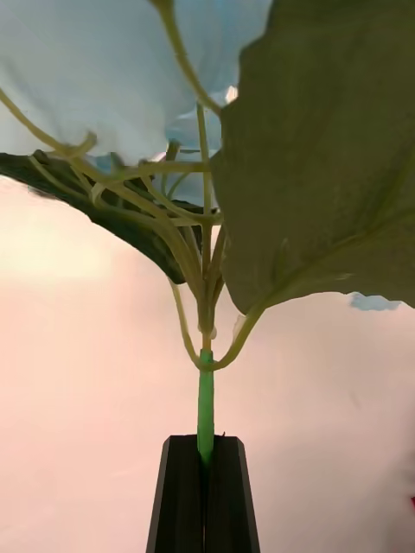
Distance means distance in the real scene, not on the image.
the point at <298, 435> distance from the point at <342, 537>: 67 mm
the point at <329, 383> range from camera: 230 mm
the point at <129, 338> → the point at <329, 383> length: 140 mm
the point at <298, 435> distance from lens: 224 mm
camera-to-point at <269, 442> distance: 223 mm
